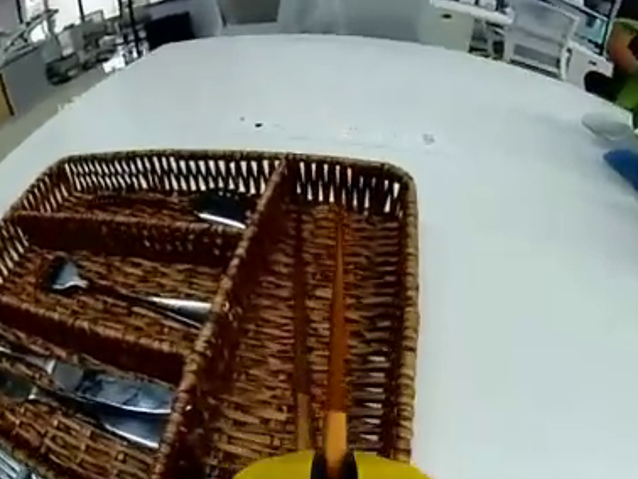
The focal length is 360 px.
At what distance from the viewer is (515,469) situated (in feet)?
0.480

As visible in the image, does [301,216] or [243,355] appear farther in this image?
[301,216]

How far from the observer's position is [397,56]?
69.3 cm

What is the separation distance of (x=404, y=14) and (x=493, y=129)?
26.47 inches

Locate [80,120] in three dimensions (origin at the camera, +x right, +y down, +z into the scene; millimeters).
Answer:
(-413, -225, 497)

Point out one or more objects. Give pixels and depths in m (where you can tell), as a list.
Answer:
- spoon (216, 208): 0.280 m
- wicker tray (397, 343)
- thin orange-brown stick (336, 343)

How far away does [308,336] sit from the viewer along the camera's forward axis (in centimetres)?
20.7

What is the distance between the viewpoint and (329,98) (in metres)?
0.484

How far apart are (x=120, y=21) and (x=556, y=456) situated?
5.507 meters

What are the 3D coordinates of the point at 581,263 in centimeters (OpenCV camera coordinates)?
(25.6, 1.4, 28.0)

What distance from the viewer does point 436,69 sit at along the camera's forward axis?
637mm

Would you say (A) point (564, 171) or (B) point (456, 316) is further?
(A) point (564, 171)

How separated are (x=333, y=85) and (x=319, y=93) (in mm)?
46

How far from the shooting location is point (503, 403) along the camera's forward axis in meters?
0.181

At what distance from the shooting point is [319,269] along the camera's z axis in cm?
24.5

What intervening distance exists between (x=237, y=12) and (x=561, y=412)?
7.120 ft

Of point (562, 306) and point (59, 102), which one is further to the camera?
point (59, 102)

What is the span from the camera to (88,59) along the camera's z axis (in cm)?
378.4
